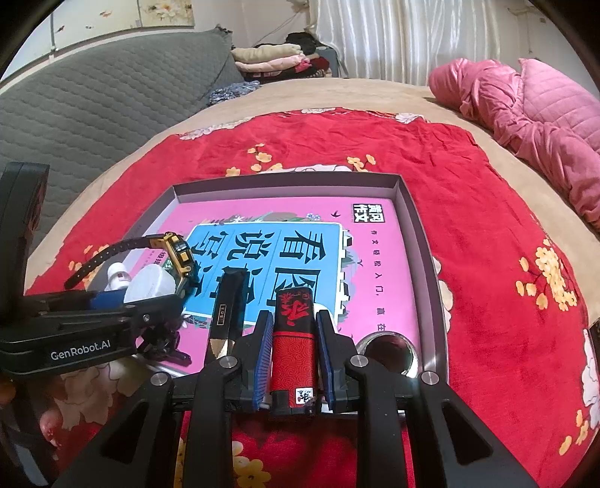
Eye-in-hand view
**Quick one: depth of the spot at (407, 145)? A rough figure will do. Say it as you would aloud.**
thirty-four centimetres

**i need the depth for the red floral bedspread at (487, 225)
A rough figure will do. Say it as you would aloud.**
twenty centimetres

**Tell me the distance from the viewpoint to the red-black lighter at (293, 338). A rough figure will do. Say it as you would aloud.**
eleven centimetres

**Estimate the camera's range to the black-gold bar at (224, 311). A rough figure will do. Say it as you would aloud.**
fourteen centimetres

